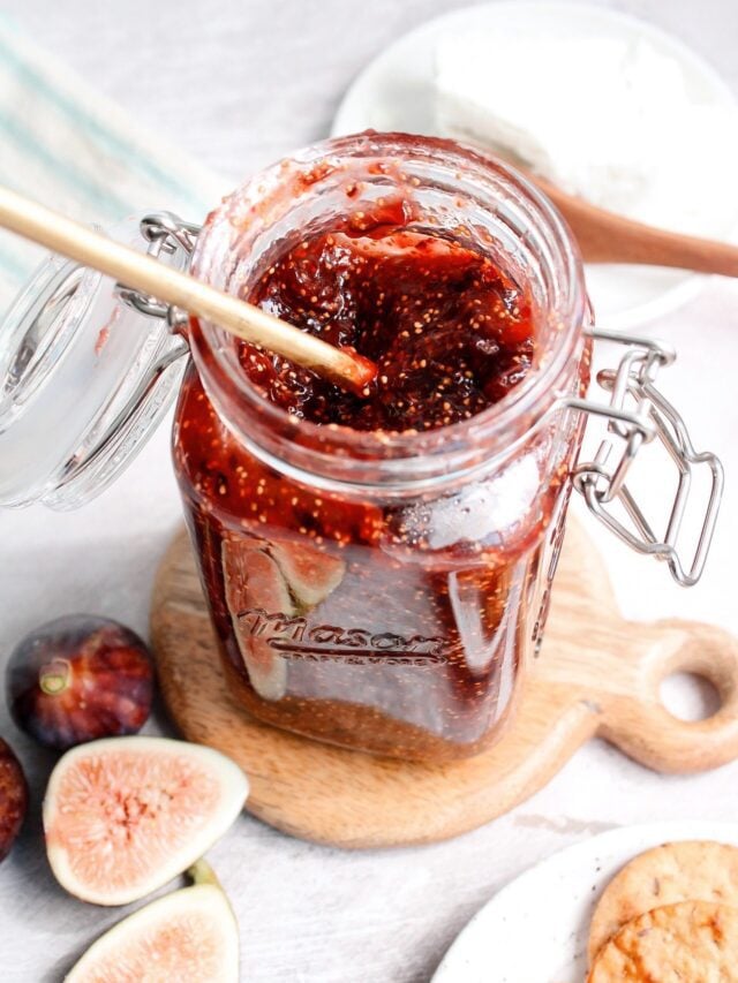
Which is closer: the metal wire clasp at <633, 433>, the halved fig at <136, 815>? metal wire clasp
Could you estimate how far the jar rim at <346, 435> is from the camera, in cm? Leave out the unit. 41.6
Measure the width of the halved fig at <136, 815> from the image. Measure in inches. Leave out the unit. 1.5
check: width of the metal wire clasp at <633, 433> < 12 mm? no
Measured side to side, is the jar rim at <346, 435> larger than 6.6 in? no
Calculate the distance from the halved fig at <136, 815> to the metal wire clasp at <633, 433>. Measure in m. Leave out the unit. 0.179
